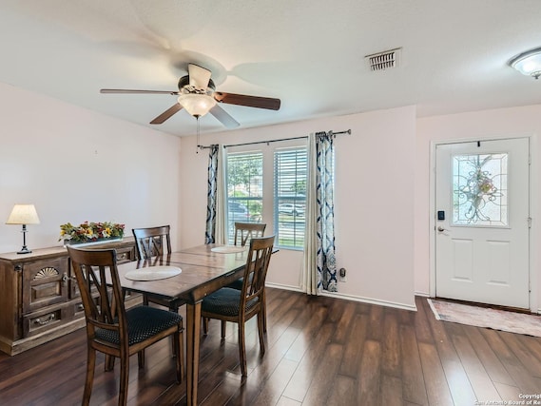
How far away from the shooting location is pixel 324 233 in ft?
12.0

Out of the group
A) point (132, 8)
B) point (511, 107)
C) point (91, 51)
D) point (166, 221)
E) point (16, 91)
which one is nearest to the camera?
point (132, 8)

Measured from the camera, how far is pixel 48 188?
2.81 meters

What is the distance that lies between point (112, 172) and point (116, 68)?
5.64ft

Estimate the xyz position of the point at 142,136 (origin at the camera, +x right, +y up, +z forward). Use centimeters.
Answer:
(-198, 102, 400)

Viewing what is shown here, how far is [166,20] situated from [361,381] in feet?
9.13

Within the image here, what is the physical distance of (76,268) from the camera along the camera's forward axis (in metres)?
1.52

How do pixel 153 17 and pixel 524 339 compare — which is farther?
pixel 524 339

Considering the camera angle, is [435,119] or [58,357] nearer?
[58,357]

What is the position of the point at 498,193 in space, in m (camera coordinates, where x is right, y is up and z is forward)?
(2.83, 0.12, 3.46)

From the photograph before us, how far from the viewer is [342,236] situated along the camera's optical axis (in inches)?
144

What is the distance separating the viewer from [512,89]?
2865 mm

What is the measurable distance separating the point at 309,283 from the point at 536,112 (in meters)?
3.43

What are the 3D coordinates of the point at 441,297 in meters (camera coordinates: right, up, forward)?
(2.28, -1.26, 3.69)

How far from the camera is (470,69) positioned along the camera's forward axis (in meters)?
2.42

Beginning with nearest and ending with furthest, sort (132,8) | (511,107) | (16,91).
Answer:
(132,8), (16,91), (511,107)

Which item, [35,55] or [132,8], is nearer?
[132,8]

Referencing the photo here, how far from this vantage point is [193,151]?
4.64 meters

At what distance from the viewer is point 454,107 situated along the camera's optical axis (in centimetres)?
339

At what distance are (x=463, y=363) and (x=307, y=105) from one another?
114 inches

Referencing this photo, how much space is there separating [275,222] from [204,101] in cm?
239

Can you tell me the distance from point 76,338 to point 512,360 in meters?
3.81

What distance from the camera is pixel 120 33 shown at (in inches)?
69.5
